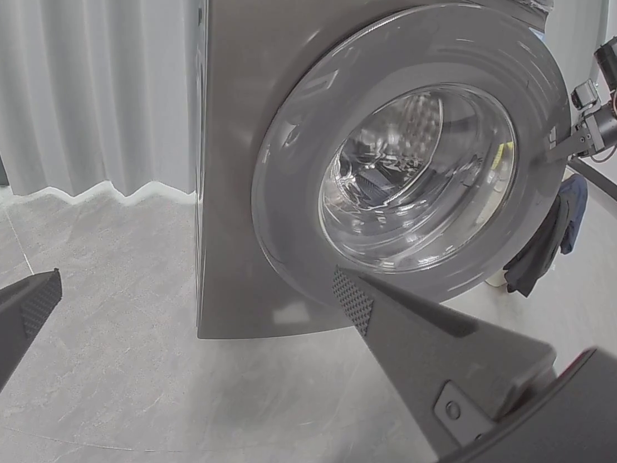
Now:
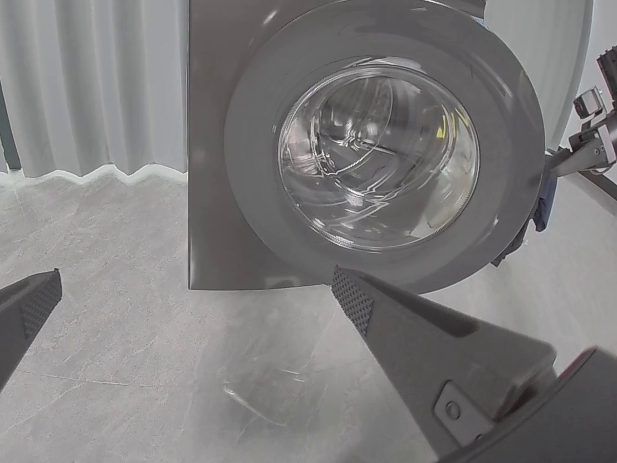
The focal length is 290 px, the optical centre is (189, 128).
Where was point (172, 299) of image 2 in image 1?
[179, 349]
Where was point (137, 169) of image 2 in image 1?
[136, 188]
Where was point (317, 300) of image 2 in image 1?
[341, 346]
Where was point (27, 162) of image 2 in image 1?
[15, 178]
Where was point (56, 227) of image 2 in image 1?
[47, 256]
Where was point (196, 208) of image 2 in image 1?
[211, 260]
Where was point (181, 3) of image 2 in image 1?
[188, 1]
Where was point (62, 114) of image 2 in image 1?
[53, 128]
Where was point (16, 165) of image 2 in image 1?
[3, 181]
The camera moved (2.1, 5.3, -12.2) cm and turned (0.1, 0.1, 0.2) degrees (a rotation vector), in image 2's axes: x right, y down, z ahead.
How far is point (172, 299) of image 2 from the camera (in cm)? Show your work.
In image 1: (179, 349)
Lens distortion: too large to triangulate
Depth by eye: about 66.3 cm
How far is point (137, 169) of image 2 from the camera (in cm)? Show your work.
In image 1: (136, 188)
Lens distortion: small
Without the rotation = (136, 188) rotated by (-0.1, -0.1, -0.2) degrees = (136, 189)
Disparity in y = 189 - 169 = 20 px
Pixels from centre = 189 - 128 = 61 px
Depth = (focal length * move down - pixels from centre * move ahead) / disparity = (290 * 5.3 - 61 * (-12.2)) / 20 = (1537 - (-744.2)) / 20 = 2281.2 / 20 = 114.1 cm
